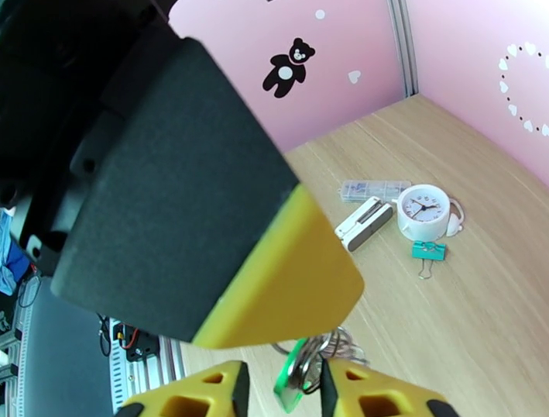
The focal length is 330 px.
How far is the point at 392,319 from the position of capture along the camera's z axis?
15.78 inches

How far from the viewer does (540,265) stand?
0.353 metres

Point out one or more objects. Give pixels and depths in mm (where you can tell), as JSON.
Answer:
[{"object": "green-tagged key", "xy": [291, 383]}, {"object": "clear box", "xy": [374, 190]}, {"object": "teal clip", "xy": [429, 251], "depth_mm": 435}, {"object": "white clock-face charm", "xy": [424, 211], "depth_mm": 465}]

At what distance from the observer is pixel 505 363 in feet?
0.959

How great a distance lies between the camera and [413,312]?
39.6cm

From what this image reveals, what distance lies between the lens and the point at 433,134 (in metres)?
0.624

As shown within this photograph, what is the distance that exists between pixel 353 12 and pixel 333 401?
791 mm

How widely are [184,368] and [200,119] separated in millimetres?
487

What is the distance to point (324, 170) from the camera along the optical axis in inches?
25.64

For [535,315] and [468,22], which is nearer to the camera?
[535,315]

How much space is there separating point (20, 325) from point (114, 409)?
1.587 feet

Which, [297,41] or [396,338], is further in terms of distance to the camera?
[297,41]

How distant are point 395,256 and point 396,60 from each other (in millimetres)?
560

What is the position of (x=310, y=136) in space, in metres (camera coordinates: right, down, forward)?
(0.090, -0.181, 0.813)

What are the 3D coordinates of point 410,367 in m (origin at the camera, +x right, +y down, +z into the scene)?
(0.171, 0.199, 0.346)

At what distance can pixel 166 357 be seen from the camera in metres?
0.467

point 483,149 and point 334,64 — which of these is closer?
point 483,149

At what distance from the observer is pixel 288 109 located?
2.474ft
